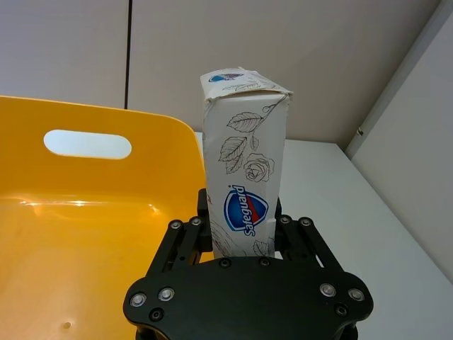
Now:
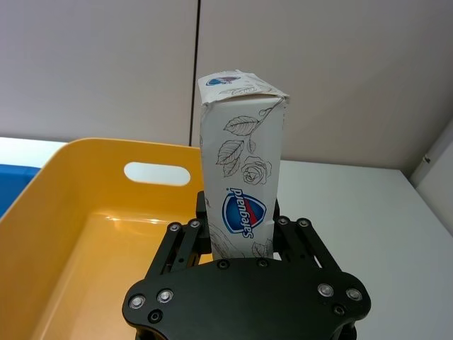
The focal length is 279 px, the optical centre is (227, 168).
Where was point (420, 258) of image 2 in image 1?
[360, 222]
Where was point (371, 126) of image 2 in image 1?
[313, 99]
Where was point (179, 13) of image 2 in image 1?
out of view
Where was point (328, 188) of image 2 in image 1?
hidden
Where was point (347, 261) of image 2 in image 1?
hidden
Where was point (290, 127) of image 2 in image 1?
hidden
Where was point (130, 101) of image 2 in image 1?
[46, 60]
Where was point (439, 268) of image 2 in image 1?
[376, 229]
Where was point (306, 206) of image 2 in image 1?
hidden
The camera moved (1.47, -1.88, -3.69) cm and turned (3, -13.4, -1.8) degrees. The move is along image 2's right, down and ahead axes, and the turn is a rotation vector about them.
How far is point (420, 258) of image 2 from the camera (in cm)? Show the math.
In image 1: (360, 222)
Lens distortion: small
Corrected for the turn = (360, 222) rotated by (-3, 13.4, 1.8) degrees = (452, 253)
Disparity in x = 452 - 420 = 32 px
Pixels from centre = 452 - 227 = 225 px
Depth = (focal length * move right - pixels from centre * move ahead) / disparity = (279 * 1.47 - 225 * (-3.69)) / 32 = (410.13 - (-830.25)) / 32 = 1240.38 / 32 = 38.8 cm
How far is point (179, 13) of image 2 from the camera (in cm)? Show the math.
In image 1: out of view, so can't triangulate
Depth by eye: about 36.5 cm
